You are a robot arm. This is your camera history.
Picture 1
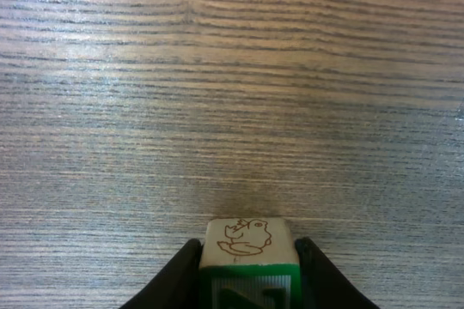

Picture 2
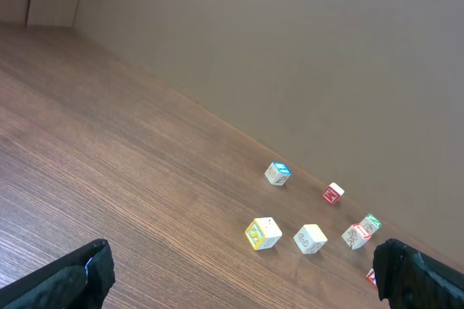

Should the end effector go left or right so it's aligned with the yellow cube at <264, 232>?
Right.
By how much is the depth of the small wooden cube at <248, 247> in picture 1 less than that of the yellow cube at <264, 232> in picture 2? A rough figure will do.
0.25 m.
